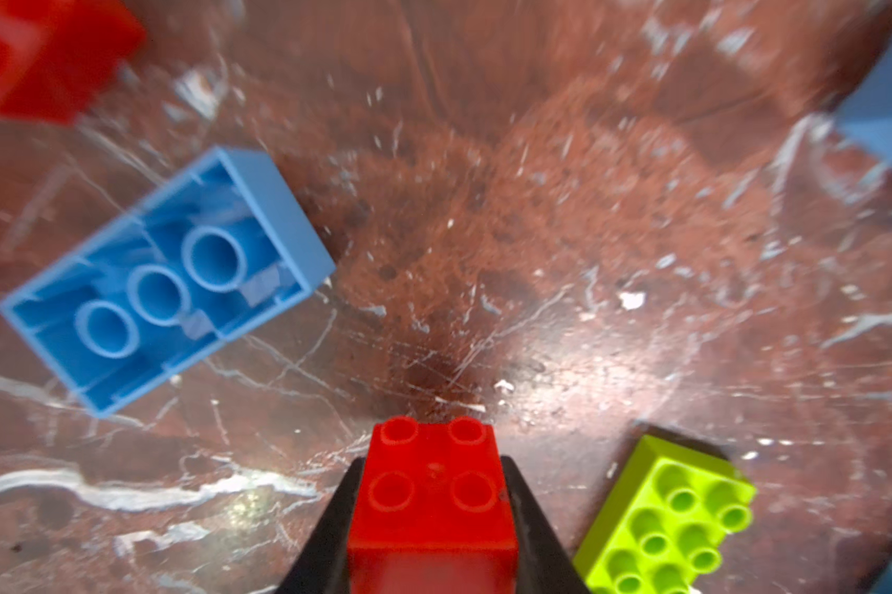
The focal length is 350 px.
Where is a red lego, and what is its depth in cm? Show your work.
Pixel: (432, 540)
Opposite edges: (355, 505), (510, 505)
Size in pixels = 510 − 355 = 155 px
Real size ≈ 3.1 cm
Depth = focal length × real size / size in pixels = 350 × 3.1 / 155 = 7.0 cm
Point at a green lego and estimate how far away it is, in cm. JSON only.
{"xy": [681, 496], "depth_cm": 10.2}
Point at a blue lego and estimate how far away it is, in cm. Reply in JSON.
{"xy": [212, 256], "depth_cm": 7.9}
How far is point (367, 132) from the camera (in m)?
0.089
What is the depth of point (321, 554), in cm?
6.3
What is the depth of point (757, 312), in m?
0.099
